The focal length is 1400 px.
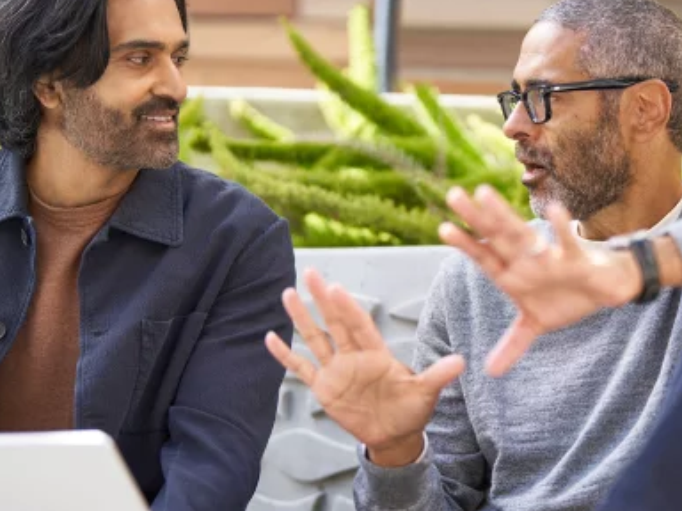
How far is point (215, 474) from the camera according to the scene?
1.78 metres

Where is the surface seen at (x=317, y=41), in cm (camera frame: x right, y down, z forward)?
(-7, -61, 404)

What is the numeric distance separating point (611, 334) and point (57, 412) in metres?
0.76

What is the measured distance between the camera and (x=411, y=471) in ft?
5.78

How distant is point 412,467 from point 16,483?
1.79 feet

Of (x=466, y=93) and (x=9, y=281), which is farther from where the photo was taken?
(x=466, y=93)

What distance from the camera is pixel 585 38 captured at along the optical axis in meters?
2.06

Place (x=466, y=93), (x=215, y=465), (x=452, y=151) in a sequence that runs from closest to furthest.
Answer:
(x=215, y=465)
(x=452, y=151)
(x=466, y=93)

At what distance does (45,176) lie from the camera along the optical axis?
208 cm

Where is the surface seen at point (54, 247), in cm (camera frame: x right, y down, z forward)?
(-40, -1, 202)

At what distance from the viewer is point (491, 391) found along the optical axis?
194cm

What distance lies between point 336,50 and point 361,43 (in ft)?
1.42

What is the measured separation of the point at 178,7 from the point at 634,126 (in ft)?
2.27

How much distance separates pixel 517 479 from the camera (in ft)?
6.23

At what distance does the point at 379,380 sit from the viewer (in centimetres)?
167

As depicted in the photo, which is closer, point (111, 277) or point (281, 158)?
point (111, 277)

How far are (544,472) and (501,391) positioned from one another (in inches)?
5.3

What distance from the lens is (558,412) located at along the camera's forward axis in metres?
1.88

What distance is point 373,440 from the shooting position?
1.72 metres

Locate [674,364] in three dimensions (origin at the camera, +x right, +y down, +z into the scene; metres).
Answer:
(0.43, 0.14, 1.78)

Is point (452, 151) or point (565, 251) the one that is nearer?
point (565, 251)

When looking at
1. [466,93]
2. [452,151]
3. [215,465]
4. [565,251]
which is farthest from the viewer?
[466,93]

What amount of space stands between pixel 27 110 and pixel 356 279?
680 millimetres
